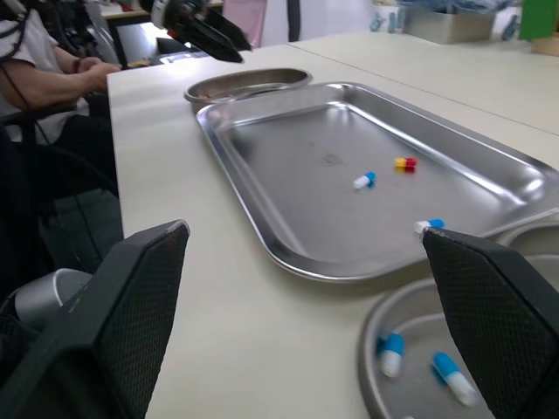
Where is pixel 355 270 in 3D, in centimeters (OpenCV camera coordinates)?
(4.1, 3.0, 17.4)

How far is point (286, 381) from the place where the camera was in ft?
0.50

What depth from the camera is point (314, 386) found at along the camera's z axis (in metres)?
0.15

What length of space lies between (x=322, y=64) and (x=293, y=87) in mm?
239

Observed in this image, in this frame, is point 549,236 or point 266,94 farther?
point 266,94

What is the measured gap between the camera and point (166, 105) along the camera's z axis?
49.4 centimetres

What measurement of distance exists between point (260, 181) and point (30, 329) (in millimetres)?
251

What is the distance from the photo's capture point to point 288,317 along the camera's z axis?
0.599 ft

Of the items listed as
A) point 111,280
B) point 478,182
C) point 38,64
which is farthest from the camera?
point 38,64

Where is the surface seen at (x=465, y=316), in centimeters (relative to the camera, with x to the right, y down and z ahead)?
(4.6, 2.5, 8.1)

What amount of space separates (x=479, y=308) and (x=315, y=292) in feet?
0.41

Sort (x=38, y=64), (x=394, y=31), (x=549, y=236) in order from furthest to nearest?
1. (x=38, y=64)
2. (x=394, y=31)
3. (x=549, y=236)

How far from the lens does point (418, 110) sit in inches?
13.71

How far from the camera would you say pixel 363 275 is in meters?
0.17

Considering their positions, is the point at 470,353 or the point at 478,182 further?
the point at 478,182

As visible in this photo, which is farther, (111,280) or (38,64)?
(38,64)

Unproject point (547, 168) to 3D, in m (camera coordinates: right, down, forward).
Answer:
(0.195, -0.032, 0.238)

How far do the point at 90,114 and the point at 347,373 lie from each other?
1.19 m

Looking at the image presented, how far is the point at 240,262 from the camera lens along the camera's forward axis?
0.22 m

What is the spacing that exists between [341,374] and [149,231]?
0.12 m

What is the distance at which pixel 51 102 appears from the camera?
915 millimetres

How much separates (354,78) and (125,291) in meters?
0.54

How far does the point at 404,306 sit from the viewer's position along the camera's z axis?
0.516 feet
